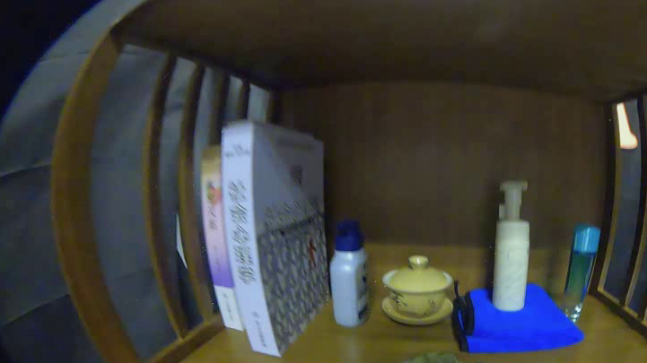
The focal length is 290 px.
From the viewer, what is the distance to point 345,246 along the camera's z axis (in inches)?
11.74

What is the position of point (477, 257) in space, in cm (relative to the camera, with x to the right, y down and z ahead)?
(21.5, 11.8, 35.8)

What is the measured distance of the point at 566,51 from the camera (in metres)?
0.196

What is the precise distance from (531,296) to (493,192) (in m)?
0.175

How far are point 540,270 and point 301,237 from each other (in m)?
0.345

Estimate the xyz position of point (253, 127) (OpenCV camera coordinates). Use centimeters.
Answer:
(-5.9, -5.3, 23.8)

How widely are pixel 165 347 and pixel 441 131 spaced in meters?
0.455

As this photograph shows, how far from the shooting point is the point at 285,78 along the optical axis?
40.5 centimetres

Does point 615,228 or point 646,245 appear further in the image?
point 615,228

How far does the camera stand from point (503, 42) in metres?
0.228

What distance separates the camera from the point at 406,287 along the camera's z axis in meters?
0.280

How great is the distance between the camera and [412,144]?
1.300ft

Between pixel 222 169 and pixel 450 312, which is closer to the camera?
pixel 222 169

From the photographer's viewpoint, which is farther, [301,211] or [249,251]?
[301,211]

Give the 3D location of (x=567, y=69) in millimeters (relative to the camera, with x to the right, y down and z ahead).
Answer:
(261, -180, 235)

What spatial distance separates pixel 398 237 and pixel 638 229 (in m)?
0.339

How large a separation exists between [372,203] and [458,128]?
173mm

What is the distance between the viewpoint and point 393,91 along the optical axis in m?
0.407

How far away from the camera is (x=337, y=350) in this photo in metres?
0.247

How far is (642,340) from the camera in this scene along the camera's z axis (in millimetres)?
124

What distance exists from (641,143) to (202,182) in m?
0.527
